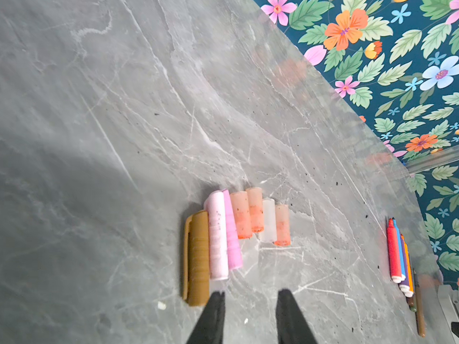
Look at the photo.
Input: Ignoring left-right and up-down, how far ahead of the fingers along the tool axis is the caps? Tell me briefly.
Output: 93mm forward.
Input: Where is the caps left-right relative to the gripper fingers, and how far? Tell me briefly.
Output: Close to 9mm to the left.
